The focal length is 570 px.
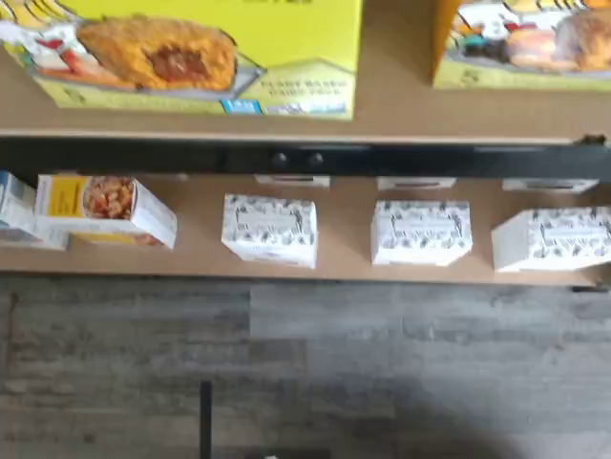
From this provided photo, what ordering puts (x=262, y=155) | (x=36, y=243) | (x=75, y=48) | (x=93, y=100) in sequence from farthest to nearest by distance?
1. (x=36, y=243)
2. (x=262, y=155)
3. (x=93, y=100)
4. (x=75, y=48)

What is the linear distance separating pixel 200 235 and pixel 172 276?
0.111 m

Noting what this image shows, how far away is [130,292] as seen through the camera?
101.1 cm

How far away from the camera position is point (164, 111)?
30.2 cm

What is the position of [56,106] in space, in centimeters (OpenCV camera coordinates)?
(-13.7, -7.1, 30.9)

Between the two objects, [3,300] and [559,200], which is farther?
[3,300]

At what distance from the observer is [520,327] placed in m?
0.968

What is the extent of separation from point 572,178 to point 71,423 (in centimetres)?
91.1

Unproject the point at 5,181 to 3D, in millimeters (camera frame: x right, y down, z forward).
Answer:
(-417, -79, 783)

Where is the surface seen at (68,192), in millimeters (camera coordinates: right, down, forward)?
(-325, -63, 766)

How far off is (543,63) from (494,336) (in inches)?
30.18

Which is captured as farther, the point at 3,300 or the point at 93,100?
the point at 3,300

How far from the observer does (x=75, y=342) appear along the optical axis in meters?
0.999

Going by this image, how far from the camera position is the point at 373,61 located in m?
0.305

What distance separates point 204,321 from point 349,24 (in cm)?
83.1

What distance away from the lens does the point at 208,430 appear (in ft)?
3.155

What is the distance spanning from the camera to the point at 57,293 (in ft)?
3.336

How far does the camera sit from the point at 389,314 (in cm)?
98.3

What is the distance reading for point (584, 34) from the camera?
241 millimetres

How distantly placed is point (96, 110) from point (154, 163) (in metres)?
0.052

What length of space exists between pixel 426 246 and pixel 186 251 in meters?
0.409

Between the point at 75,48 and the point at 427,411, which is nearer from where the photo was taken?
the point at 75,48

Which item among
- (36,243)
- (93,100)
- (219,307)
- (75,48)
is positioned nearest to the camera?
(75,48)
